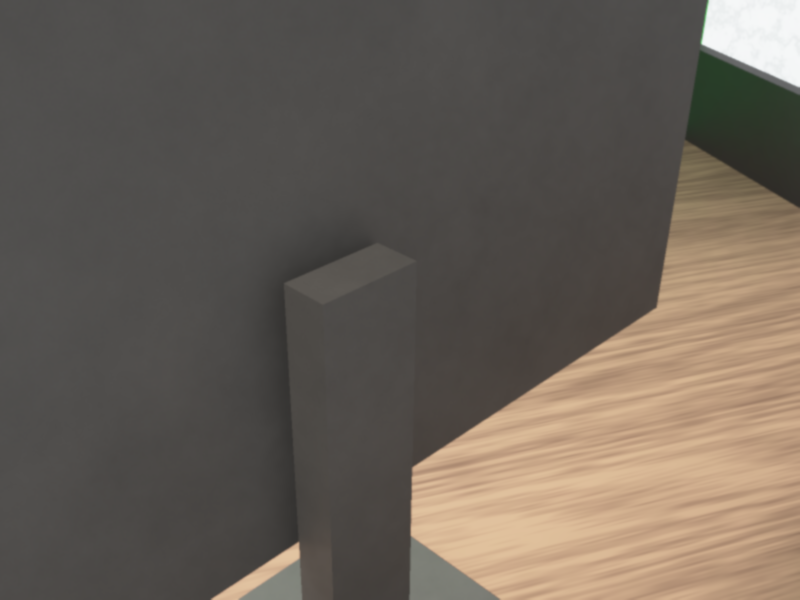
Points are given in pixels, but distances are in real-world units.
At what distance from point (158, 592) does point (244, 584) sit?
0.216 m

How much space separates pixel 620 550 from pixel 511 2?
0.389m

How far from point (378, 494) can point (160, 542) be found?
4.31 inches

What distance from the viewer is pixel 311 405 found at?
424 millimetres

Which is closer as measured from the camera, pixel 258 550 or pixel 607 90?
pixel 258 550

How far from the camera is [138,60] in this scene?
320mm

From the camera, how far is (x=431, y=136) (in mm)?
441

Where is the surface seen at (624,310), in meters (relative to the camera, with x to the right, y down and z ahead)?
(0.153, 0.007, 0.651)

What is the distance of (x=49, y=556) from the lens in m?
0.369

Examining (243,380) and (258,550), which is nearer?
(243,380)

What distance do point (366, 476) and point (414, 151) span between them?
0.507 feet

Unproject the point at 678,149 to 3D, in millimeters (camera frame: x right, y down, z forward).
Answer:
(181, -98, 623)

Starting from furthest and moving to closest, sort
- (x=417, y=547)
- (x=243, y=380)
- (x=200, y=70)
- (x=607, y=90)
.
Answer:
(x=417, y=547) → (x=607, y=90) → (x=243, y=380) → (x=200, y=70)

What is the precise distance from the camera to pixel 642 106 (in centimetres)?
56.9

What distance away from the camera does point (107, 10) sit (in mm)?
306

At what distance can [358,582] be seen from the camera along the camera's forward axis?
0.485 m

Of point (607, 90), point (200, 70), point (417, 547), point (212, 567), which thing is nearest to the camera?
point (200, 70)

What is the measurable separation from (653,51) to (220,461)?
1.115ft

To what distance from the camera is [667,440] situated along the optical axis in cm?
76.4

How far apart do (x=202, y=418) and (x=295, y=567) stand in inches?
10.24

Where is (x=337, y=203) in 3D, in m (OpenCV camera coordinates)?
(-0.027, -0.042, 0.413)

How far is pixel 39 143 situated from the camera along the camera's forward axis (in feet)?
1.002
